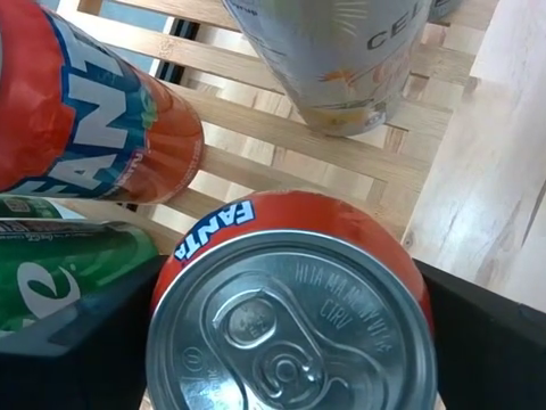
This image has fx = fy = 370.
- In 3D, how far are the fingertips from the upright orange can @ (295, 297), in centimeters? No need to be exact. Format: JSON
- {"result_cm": 4}
